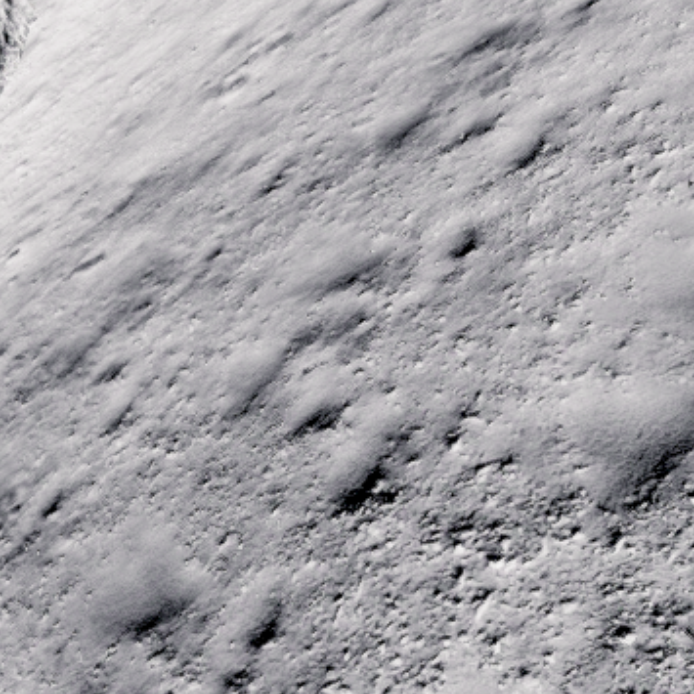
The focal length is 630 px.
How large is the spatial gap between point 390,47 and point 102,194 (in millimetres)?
6658

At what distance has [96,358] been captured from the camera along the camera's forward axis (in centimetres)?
925

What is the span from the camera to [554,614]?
384 cm

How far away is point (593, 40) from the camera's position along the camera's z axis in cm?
766

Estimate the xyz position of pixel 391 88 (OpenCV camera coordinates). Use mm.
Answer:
(647, -3770, 9458)

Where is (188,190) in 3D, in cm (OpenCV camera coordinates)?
(-279, -271, 1106)

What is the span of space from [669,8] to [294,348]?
18.5 feet

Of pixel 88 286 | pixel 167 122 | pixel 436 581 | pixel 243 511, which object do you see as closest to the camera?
pixel 436 581

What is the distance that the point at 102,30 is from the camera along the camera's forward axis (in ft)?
60.5

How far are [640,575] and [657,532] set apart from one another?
30 cm

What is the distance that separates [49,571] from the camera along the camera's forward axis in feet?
22.4

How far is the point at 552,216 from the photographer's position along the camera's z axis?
20.2 feet

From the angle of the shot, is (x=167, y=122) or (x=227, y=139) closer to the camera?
(x=227, y=139)

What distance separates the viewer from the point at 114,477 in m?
7.30

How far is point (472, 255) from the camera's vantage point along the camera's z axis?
6403 mm

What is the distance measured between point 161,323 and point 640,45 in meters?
6.78

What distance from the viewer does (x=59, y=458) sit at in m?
8.17

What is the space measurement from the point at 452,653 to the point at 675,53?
635cm

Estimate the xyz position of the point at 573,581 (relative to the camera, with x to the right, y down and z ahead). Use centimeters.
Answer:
(143, 149, 391)

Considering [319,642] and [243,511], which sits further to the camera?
[243,511]

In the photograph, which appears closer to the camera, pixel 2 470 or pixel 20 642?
pixel 20 642

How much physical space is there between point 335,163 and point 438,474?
5.54 metres

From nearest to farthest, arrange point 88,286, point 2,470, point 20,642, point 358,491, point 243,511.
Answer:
point 358,491 → point 243,511 → point 20,642 → point 2,470 → point 88,286
